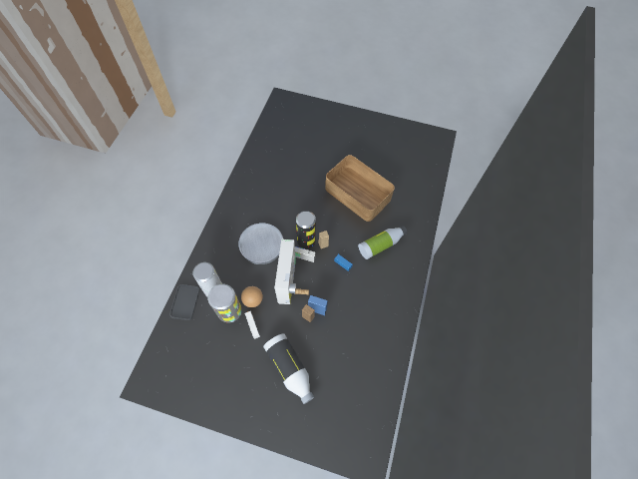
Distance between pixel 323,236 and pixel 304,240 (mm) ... 55 millimeters
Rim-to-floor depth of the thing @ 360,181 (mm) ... 62 millimeters
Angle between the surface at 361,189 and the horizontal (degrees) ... 0 deg
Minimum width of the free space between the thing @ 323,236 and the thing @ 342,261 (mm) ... 43 millimeters
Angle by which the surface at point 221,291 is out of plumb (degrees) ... 90 deg
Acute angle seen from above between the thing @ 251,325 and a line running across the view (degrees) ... 67 deg
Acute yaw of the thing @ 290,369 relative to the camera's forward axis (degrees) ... 34 deg
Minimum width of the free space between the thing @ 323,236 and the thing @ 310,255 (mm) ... 32 millimeters
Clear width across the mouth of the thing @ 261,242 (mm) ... 121 millimeters
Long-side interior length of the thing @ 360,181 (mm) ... 181 millimeters
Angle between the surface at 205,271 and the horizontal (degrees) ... 2 deg
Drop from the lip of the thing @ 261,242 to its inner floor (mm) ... 16 millimeters
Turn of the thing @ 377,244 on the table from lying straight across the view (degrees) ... 30 deg
